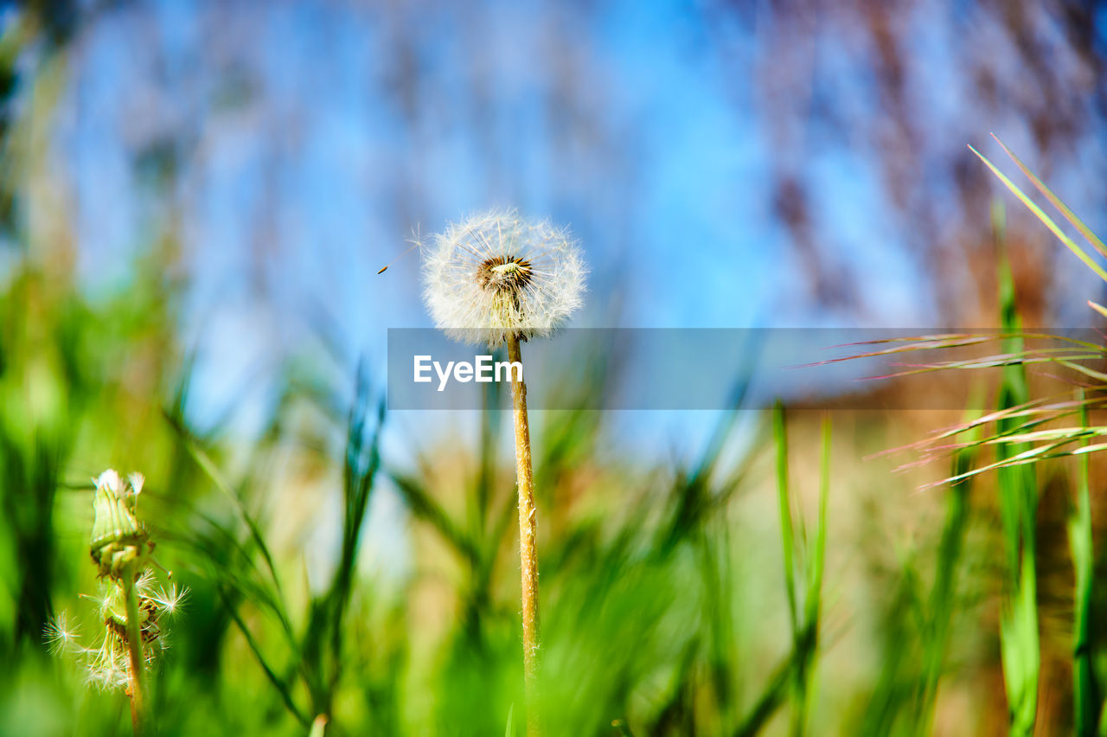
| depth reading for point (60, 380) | 0.225m |
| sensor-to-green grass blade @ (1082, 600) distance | 0.170m |
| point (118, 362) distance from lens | 0.248m |
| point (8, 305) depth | 0.244m |
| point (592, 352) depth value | 0.219m |
